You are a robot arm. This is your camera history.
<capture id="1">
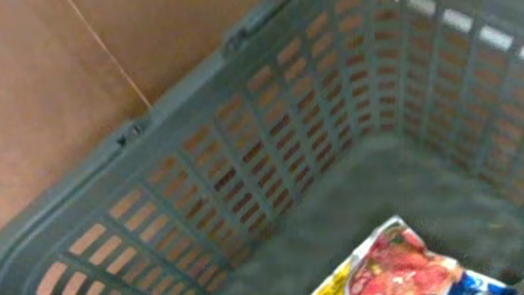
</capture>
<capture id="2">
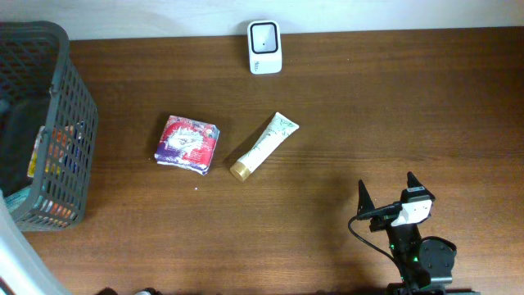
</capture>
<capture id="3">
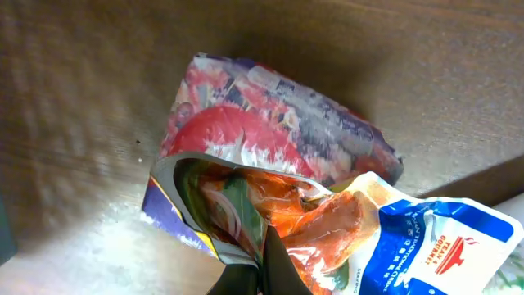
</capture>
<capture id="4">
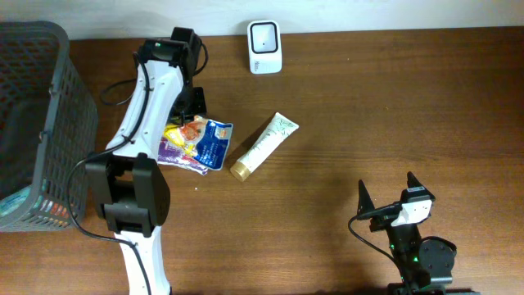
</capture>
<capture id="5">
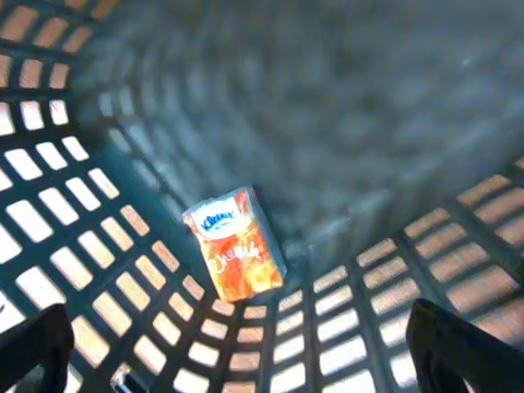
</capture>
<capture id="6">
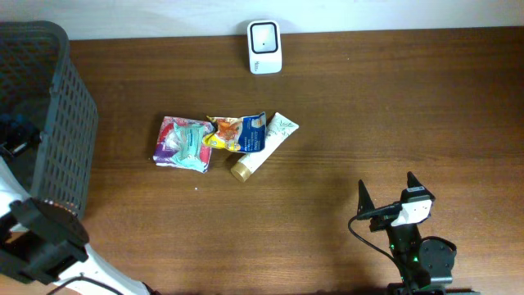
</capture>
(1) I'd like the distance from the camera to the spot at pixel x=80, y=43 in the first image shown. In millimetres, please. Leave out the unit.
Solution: 416
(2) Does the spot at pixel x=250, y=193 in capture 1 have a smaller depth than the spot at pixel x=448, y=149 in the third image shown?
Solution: no
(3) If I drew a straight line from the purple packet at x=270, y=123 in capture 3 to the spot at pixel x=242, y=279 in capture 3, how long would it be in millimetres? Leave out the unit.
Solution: 86
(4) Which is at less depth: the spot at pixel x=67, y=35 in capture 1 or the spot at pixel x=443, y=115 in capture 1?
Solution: spot at pixel x=67, y=35 in capture 1
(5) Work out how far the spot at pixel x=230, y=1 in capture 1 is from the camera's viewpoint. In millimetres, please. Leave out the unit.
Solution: 502
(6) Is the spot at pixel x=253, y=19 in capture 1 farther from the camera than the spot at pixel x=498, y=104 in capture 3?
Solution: yes
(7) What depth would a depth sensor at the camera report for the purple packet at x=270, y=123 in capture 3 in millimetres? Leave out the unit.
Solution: 136
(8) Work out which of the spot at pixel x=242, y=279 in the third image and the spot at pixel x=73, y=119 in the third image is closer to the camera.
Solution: spot at pixel x=242, y=279 in the third image
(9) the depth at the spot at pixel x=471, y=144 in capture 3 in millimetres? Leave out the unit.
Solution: 184
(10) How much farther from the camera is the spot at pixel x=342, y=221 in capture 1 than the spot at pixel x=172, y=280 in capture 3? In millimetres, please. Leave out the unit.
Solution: 249
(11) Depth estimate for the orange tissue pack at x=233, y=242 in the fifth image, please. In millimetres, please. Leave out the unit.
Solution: 250
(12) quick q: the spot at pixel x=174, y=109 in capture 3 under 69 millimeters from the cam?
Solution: no
